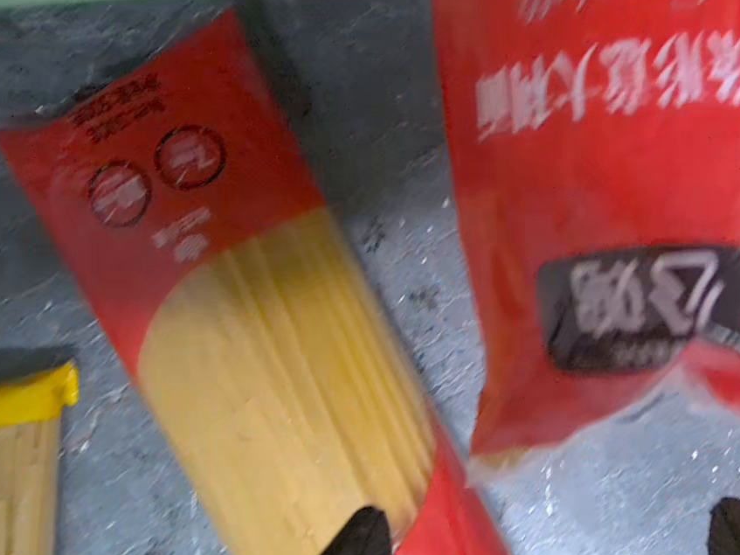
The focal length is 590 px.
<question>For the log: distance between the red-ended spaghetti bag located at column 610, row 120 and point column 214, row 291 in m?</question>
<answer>about 0.158 meters</answer>
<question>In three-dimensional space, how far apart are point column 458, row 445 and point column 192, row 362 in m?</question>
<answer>about 0.101 meters</answer>
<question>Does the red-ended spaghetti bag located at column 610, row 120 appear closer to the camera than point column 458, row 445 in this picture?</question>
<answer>yes</answer>
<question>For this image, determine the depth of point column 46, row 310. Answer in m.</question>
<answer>about 0.251 meters</answer>
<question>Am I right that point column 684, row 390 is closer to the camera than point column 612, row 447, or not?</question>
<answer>yes</answer>
